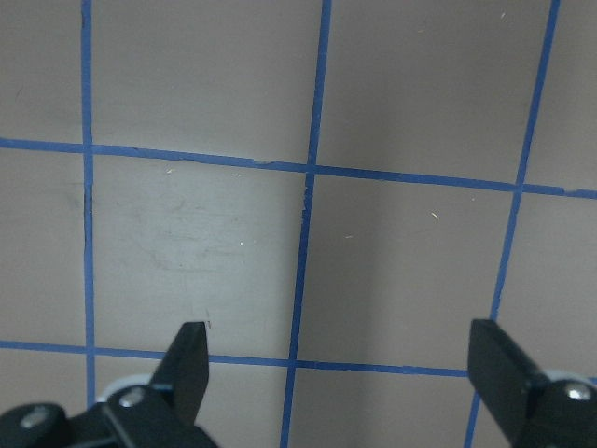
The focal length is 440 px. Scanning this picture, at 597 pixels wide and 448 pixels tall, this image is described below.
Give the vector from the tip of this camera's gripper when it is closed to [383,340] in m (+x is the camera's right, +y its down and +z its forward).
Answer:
(0.084, 0.105, 0.375)

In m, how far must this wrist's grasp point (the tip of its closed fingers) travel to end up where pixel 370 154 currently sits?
0.349

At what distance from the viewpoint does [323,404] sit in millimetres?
549

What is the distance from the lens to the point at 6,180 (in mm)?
468

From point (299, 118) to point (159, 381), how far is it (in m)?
0.394

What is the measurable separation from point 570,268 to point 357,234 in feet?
0.868

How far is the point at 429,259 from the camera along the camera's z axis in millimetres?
514

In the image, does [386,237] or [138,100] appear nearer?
[138,100]

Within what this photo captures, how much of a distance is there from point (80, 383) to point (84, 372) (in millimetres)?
15

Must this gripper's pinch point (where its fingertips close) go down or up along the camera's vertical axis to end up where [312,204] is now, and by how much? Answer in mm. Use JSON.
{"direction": "up", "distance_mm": 59}

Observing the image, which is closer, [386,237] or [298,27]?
[298,27]

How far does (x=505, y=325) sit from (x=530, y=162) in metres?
0.200

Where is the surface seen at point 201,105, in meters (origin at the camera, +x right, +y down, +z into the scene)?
(-0.111, -0.124, 0.463)

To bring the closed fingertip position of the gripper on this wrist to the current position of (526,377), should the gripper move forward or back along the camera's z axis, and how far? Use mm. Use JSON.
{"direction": "back", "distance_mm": 51}

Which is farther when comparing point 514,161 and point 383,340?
point 383,340

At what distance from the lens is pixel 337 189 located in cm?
49.0

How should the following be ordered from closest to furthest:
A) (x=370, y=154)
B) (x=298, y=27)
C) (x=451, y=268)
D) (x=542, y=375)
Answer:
(x=542, y=375) < (x=298, y=27) < (x=370, y=154) < (x=451, y=268)

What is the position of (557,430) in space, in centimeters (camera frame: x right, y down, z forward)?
(4.7, 3.9, 8.1)

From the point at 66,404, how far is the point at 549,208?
2.048 ft

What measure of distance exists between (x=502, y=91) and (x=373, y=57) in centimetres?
14.7

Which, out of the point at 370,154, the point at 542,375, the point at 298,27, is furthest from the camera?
the point at 370,154

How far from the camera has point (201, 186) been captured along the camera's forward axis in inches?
18.94

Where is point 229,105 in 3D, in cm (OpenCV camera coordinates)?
(-8.1, -12.5, 46.4)

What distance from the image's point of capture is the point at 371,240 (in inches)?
19.89

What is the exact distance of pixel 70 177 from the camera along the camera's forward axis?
1.547ft

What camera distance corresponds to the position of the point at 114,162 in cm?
47.1

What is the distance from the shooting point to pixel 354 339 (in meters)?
0.531
